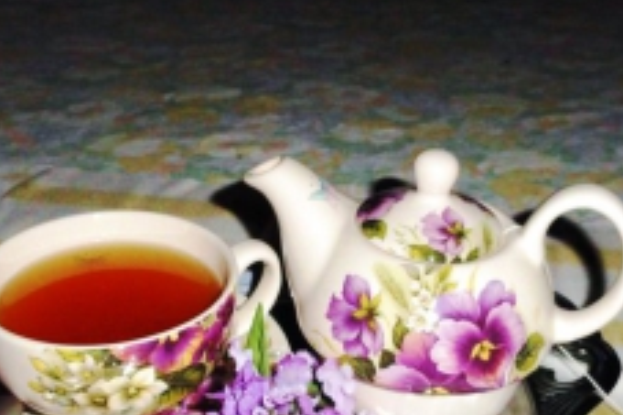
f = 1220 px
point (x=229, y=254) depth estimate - 52.5 cm
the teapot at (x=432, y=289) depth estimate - 47.9 cm
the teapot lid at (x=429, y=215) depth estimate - 50.3 cm
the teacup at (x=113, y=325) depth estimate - 51.9 cm
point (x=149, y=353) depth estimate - 47.4 cm
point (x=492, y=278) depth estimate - 48.1 cm
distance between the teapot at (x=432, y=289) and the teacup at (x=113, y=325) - 13.8 cm
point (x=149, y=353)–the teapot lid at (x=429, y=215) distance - 12.9 cm
